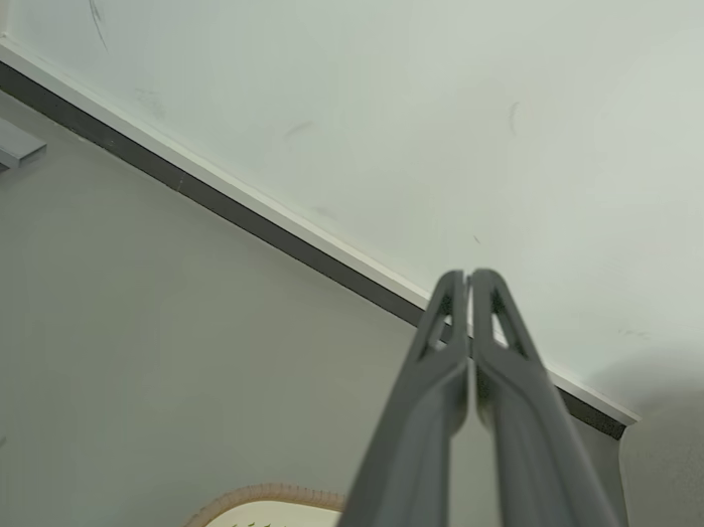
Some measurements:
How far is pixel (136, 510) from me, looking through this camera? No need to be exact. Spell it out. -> Forty-nine centimetres
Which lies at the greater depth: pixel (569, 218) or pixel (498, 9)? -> Pixel (569, 218)
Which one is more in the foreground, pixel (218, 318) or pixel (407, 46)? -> Pixel (407, 46)
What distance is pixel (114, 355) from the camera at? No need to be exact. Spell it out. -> Fifty-seven centimetres
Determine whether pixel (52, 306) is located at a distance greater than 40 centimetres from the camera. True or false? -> True
